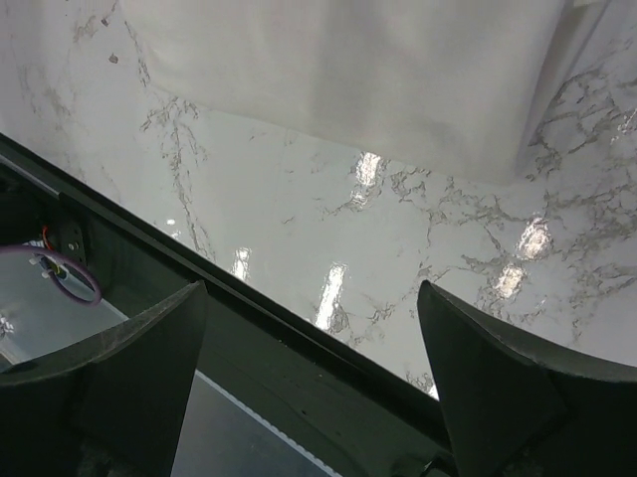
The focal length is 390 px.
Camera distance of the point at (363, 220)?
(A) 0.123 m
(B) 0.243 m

(B) 0.243 m

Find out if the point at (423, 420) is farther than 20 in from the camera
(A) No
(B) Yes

(A) No

